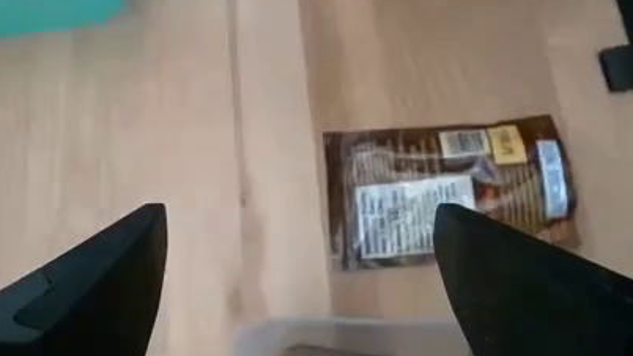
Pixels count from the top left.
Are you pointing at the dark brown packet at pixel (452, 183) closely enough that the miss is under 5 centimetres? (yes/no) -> no
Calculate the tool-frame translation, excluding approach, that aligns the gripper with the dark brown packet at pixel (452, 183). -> right: 9.9 centimetres, down: 5.8 centimetres
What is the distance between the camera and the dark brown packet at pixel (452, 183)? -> 27.4 centimetres
